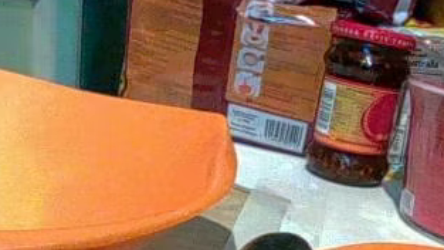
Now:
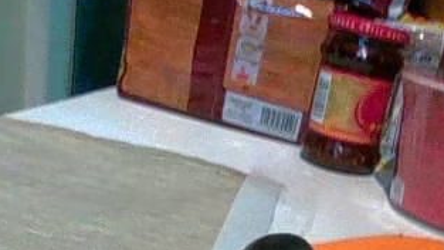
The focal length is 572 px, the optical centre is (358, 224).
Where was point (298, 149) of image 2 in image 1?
[304, 162]
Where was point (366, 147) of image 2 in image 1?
[374, 157]
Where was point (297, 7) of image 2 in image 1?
[299, 16]
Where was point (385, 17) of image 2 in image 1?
[389, 23]
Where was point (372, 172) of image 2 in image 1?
[380, 184]
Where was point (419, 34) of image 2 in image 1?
[425, 40]
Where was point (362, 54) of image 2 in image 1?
[367, 62]
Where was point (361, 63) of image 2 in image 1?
[366, 71]
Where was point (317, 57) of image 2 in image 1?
[320, 66]
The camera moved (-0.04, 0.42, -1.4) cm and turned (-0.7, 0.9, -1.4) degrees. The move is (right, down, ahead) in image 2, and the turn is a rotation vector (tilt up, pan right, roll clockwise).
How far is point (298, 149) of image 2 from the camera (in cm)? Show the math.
In image 1: (304, 162)
Lens distortion: small
With the camera's turn undone = (304, 162) rotated by (0.7, -0.9, 1.4) degrees = (296, 153)
Disparity in y = 153 - 149 = 4 px, too small to triangulate
Estimated depth: about 46.1 cm
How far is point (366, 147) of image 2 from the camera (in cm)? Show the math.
In image 1: (374, 157)
Lens distortion: small
With the camera's turn undone = (374, 157) rotated by (0.7, -0.9, 1.4) degrees = (367, 150)
Disparity in y = 150 - 147 = 3 px, too small to triangulate
Estimated depth: about 41.8 cm
